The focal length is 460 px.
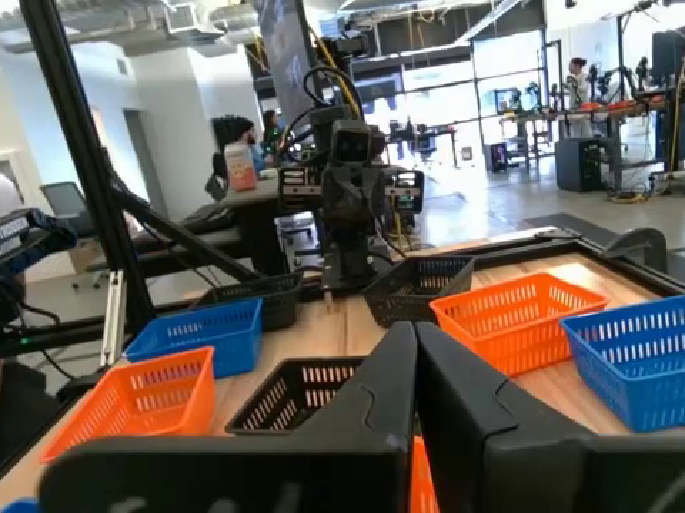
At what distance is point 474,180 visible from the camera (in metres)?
5.19

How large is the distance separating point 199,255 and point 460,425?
0.78 m

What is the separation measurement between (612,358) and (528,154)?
5059 mm

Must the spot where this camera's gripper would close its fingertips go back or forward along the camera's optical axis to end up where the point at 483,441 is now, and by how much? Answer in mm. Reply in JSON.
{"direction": "back", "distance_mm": 49}

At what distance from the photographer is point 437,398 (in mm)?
81

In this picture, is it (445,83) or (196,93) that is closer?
(196,93)

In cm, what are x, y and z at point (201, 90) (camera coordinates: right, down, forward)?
(-116.2, -138.5, 395.8)

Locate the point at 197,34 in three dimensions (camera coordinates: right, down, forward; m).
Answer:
(-1.190, -1.837, 3.928)

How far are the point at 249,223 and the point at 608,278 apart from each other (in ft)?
2.55

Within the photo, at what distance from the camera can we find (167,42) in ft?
12.96

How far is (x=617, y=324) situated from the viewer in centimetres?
41.3

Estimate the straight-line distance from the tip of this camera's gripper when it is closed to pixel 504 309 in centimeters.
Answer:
46.1

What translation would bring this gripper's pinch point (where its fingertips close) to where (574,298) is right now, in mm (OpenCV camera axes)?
(234, 27, 378)

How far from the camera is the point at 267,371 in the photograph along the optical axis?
0.56m

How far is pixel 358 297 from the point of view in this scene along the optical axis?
740 millimetres

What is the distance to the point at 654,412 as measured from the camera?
1.063ft

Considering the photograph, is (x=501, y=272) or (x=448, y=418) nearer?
(x=448, y=418)

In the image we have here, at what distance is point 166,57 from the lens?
394.1cm

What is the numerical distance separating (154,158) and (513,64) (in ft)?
12.06

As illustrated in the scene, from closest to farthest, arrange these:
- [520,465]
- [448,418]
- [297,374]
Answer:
1. [520,465]
2. [448,418]
3. [297,374]

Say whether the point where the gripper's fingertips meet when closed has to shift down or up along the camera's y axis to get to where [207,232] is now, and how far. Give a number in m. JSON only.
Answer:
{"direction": "up", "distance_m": 0.078}

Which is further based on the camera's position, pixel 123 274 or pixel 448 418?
pixel 123 274

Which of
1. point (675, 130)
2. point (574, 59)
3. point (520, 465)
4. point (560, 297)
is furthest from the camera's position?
point (574, 59)

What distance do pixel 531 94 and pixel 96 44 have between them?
4.06 metres

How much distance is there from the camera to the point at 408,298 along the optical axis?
564mm

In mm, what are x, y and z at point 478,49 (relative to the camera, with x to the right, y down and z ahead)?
(1425, -2163, 4736)

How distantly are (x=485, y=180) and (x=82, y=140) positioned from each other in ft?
16.19
